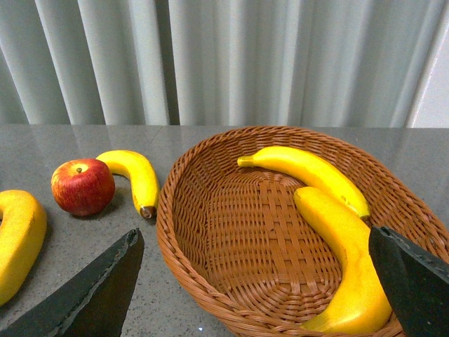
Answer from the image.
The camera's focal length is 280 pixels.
Please determine the vector pointing from the gripper's fingertips to the apple, with components in centimeters along the camera axes (x forward, y left, z up).
Answer: 22.8, 17.5, 0.8
